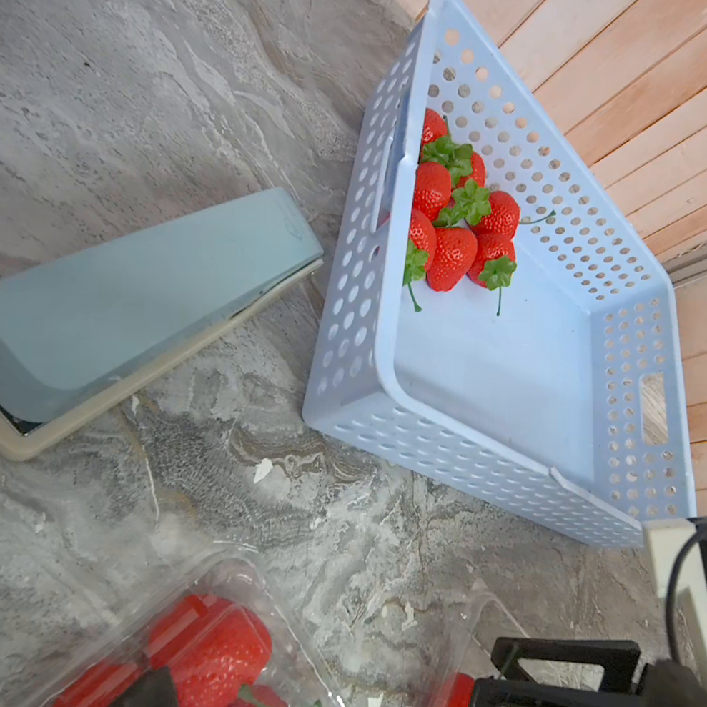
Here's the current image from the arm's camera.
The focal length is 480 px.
In the left-right direction, the container at (531, 407) is displaced from the claw by 0.103 m right.
Only counting the approach direction, the container at (531, 407) is forward of the fingertip plane by 0.296 m.
